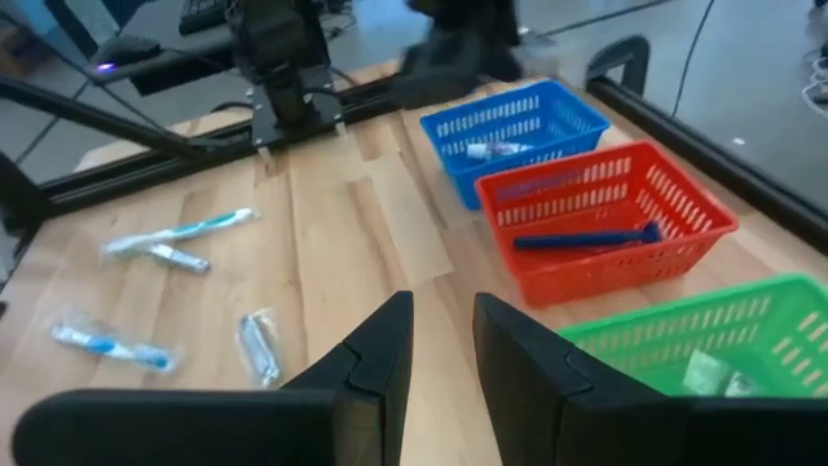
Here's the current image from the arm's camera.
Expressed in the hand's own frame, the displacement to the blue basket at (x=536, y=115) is 5 in right, 1 in up and 15 in forward.
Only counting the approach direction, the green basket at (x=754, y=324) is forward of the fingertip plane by 5 in.
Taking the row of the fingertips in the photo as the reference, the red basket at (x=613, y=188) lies above it.
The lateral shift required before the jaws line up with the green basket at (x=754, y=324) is 8 in right.
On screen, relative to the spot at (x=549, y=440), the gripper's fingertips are higher.
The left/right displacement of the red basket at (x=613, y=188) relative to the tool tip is 7 in right.
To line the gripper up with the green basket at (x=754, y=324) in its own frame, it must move 3 in down.
